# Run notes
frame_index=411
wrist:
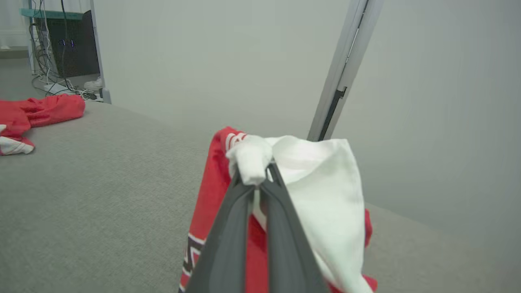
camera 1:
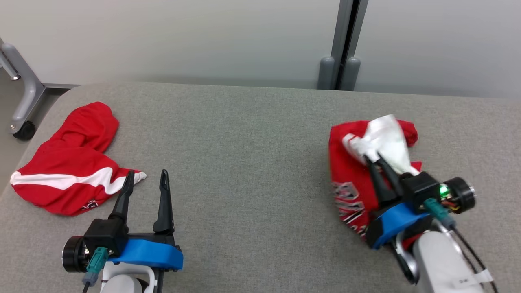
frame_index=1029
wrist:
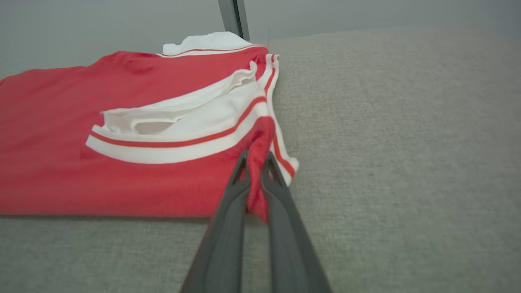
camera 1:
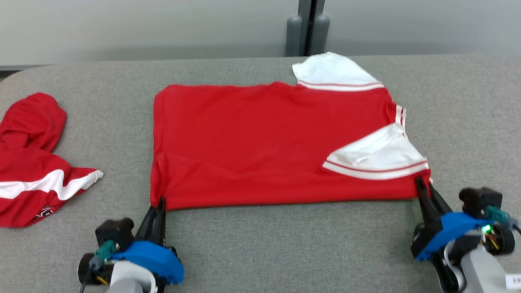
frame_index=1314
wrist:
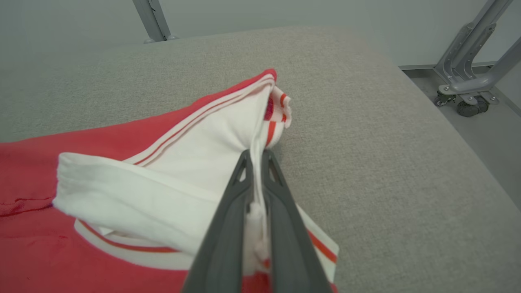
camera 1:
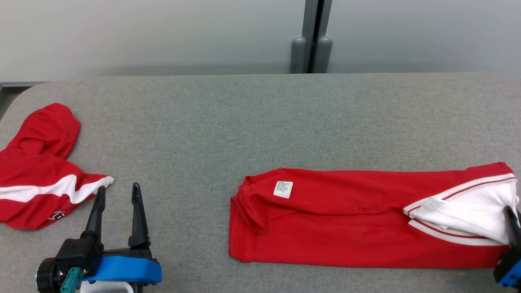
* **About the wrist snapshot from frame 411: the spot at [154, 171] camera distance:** 31.0 cm
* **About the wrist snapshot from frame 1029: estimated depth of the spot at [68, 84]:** 24.7 cm
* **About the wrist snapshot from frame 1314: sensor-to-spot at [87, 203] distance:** 11.9 cm
